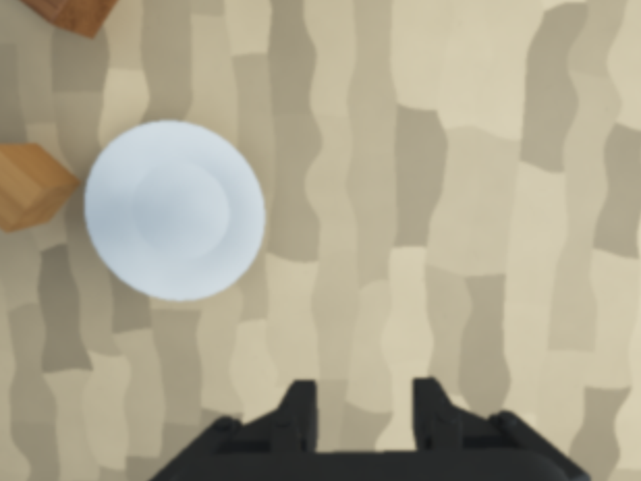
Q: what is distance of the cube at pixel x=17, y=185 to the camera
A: 0.357 m.
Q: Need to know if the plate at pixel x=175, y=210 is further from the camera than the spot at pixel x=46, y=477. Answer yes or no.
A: no
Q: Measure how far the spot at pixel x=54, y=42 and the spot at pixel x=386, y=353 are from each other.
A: It's about 0.367 m.
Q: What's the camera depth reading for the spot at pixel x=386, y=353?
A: I'd say 0.405 m.
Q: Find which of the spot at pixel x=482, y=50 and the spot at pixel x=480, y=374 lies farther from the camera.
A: That would be the spot at pixel x=480, y=374.
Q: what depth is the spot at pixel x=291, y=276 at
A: Maybe 0.399 m.
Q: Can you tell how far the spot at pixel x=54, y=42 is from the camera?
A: Around 0.377 m.
